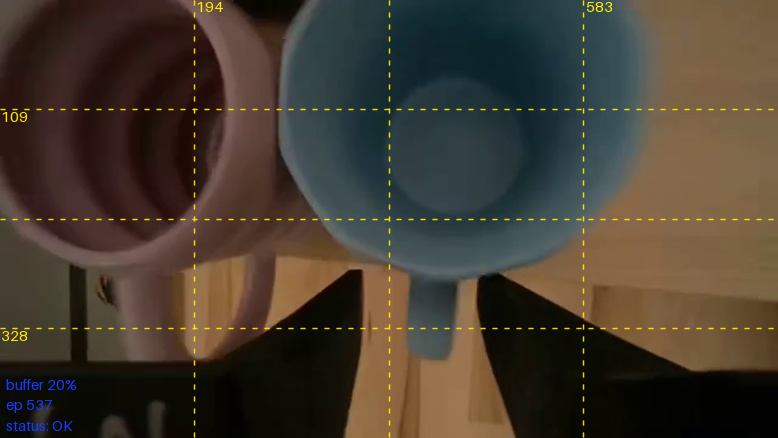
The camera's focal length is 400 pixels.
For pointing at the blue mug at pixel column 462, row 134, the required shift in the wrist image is up.
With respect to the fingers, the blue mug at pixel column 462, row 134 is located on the right.
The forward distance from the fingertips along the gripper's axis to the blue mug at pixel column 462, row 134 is five centimetres.
